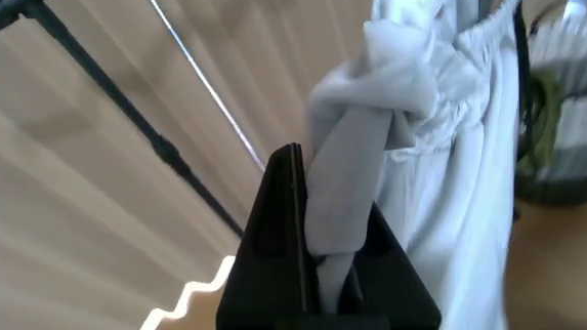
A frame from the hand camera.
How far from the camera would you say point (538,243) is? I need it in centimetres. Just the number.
106.4
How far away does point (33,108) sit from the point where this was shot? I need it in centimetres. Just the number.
63.1
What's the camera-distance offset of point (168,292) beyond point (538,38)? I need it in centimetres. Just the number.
24.3
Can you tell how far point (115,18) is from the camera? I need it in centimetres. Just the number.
61.9
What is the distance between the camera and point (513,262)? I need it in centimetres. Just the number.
104.5
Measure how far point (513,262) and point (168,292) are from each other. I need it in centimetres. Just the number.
116.0
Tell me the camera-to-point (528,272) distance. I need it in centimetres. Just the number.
102.6
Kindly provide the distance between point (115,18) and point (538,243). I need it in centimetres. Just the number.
130.8
